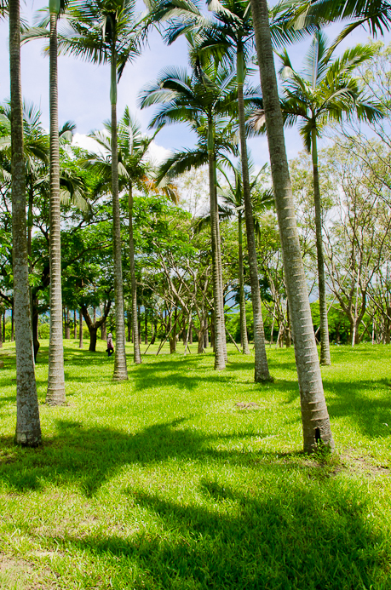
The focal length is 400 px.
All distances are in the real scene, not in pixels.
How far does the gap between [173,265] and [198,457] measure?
19902 millimetres

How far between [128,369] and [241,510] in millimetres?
12781

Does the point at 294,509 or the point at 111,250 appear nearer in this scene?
the point at 294,509

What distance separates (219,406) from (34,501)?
4.86 m

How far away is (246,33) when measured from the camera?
12189mm

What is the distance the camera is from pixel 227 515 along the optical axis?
3946mm

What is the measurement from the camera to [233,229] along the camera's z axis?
91.8ft

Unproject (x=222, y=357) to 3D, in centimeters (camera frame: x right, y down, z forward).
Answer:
(98, 224, 1486)

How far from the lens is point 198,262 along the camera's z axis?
26783 millimetres

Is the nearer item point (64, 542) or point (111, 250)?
point (64, 542)

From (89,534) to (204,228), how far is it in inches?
916

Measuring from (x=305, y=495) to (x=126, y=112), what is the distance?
17652 millimetres

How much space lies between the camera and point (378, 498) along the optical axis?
13.6 ft

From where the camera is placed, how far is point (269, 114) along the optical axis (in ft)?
17.3

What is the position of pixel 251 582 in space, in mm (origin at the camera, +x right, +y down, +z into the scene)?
(391, 2016, 2969)

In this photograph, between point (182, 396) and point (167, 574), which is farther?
point (182, 396)

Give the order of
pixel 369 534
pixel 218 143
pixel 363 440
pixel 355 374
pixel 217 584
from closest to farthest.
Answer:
pixel 217 584 < pixel 369 534 < pixel 363 440 < pixel 355 374 < pixel 218 143

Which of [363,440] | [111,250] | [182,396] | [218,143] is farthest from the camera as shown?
[111,250]

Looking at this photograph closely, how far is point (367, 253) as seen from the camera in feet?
84.0

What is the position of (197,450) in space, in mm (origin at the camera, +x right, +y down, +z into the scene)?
(17, 2219, 5901)

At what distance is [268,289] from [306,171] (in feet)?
47.7

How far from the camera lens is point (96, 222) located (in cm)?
2315

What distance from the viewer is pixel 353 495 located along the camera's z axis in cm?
423
